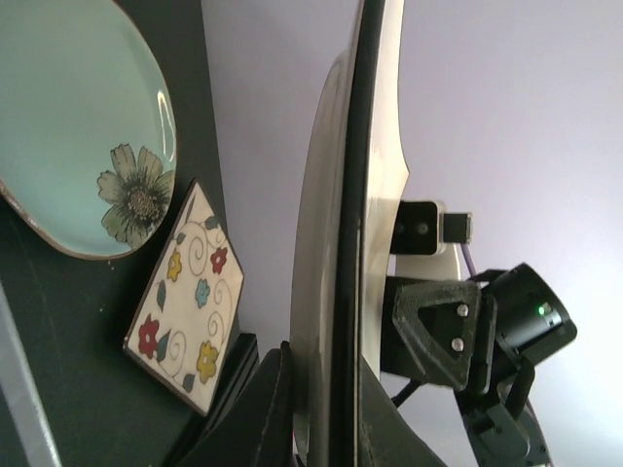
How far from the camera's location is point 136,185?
338mm

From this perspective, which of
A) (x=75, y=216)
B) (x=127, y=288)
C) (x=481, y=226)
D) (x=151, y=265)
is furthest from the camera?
(x=481, y=226)

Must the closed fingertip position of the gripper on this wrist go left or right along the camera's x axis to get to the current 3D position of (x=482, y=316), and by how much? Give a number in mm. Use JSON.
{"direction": "right", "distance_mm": 111}

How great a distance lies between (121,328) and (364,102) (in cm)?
32.8

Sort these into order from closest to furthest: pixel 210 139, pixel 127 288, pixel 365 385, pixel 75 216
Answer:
pixel 365 385 < pixel 75 216 < pixel 127 288 < pixel 210 139

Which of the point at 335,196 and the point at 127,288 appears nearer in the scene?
the point at 335,196

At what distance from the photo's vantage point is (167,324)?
39.0cm

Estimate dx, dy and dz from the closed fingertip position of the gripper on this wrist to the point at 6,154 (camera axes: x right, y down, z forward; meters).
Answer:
(-0.173, -0.079, 0.116)

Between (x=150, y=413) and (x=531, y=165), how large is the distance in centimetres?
57.4

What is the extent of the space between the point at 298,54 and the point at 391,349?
0.449 meters

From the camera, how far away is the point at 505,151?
1.780ft

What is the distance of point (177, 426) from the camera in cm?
42.8

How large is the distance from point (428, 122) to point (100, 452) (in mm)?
537

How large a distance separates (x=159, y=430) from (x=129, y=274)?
0.564ft

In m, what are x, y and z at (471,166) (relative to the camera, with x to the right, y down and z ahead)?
(0.233, -0.102, 0.557)

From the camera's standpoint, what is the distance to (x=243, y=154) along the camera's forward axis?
1.939ft

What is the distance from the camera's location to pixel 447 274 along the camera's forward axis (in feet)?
0.890

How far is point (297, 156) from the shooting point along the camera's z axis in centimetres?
58.4

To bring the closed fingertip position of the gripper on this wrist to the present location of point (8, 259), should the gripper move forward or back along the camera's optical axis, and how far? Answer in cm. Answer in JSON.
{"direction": "forward", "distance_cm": 13.2}

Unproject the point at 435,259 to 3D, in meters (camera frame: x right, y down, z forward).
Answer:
(0.089, 0.016, 0.276)

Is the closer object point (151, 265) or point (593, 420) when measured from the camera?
point (151, 265)

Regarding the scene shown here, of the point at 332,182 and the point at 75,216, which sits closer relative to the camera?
the point at 332,182

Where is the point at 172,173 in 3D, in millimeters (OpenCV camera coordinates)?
(-137, -62, 374)

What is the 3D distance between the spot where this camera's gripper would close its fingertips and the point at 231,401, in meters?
0.547

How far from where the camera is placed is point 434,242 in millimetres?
273

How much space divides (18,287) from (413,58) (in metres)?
0.515

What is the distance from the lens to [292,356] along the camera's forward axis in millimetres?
91
